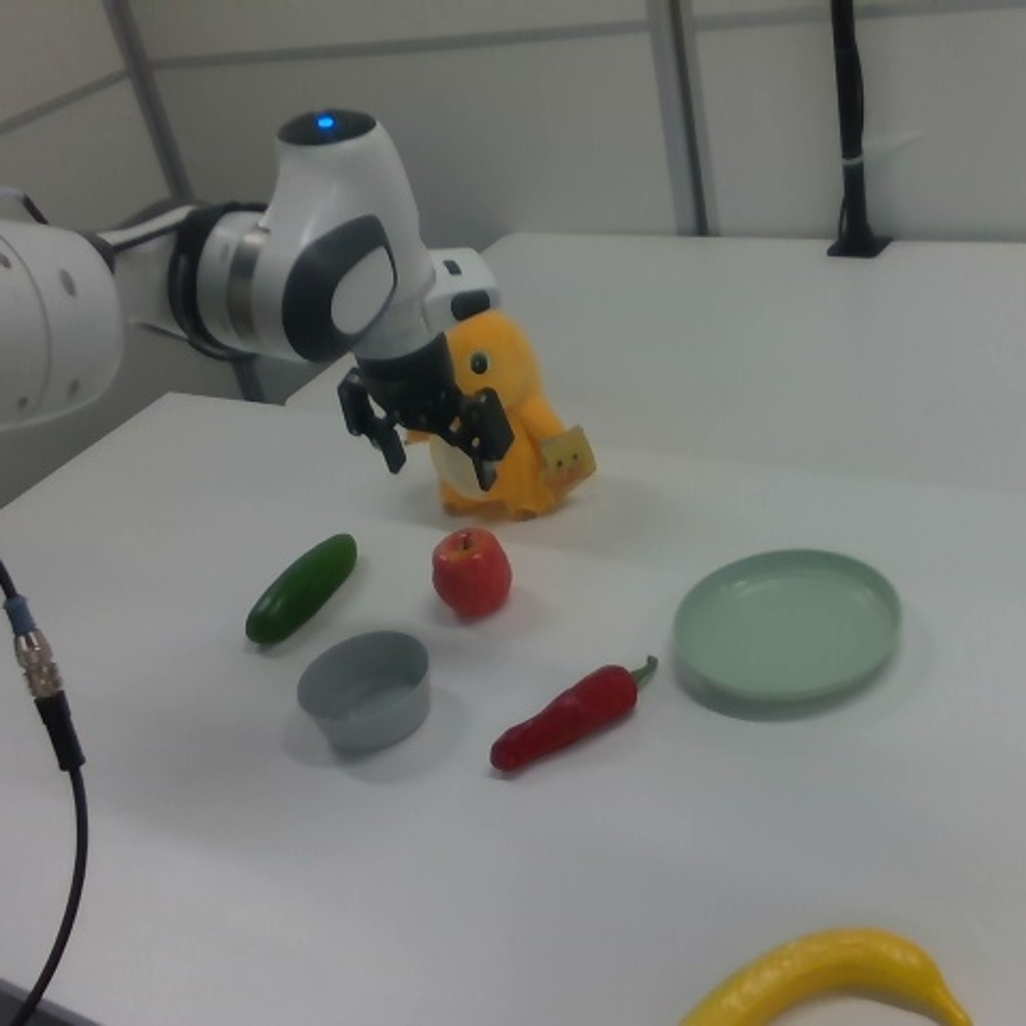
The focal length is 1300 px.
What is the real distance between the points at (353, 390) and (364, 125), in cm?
26.0
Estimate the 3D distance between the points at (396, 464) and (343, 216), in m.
0.316
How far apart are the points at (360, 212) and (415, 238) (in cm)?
7.1
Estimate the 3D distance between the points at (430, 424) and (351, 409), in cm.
8.4
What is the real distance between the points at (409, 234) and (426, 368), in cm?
11.9
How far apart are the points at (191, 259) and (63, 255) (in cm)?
21.1
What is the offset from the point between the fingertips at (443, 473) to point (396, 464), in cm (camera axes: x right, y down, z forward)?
-4.3, -0.8, 0.7
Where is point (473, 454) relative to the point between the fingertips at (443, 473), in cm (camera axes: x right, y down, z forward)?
3.2, -1.4, -5.9
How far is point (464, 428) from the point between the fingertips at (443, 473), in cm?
7.6
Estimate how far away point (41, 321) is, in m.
0.656
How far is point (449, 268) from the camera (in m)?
1.014
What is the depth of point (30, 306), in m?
0.651
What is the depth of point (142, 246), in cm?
88.1
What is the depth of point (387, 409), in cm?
109.6
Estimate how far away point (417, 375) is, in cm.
102.7
